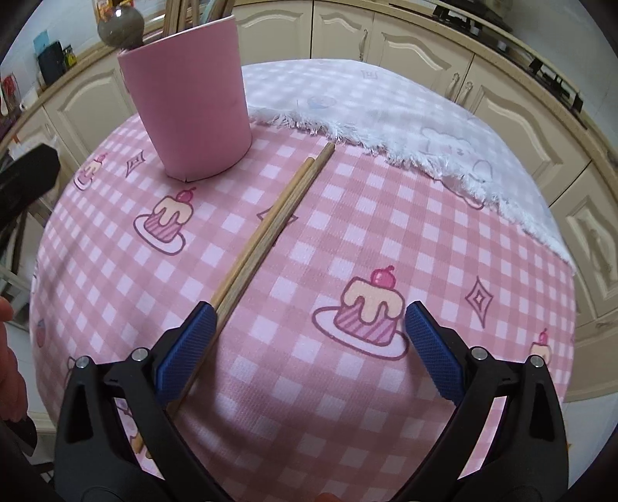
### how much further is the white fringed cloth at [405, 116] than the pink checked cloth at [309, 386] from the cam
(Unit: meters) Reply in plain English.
With the pink checked cloth at [309, 386] set to zero depth, the white fringed cloth at [405, 116] sits at 0.108 m.

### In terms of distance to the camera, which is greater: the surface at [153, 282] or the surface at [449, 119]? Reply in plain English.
Comparing the surface at [153, 282] with the surface at [449, 119], the object at greater depth is the surface at [449, 119].

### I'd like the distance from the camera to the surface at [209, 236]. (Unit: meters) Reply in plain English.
The depth of the surface at [209, 236] is 0.141 m.

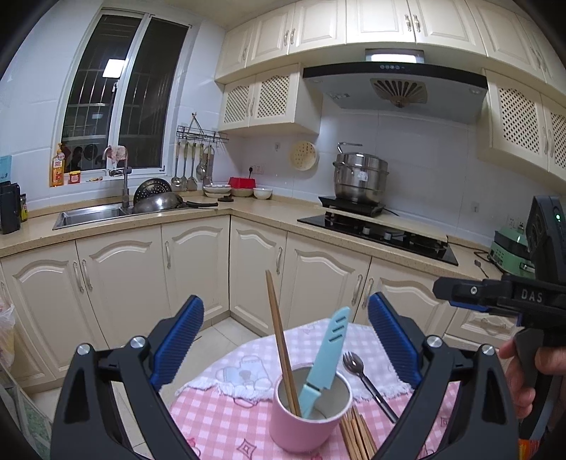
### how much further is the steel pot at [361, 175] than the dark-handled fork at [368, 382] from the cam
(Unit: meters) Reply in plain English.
With the dark-handled fork at [368, 382] set to zero depth, the steel pot at [361, 175] sits at 0.672 m.

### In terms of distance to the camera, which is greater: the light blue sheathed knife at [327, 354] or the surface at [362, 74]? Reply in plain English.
Comparing the light blue sheathed knife at [327, 354] with the surface at [362, 74], the object at greater depth is the surface at [362, 74].

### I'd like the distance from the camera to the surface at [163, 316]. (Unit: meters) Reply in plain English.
The depth of the surface at [163, 316] is 0.995 m.

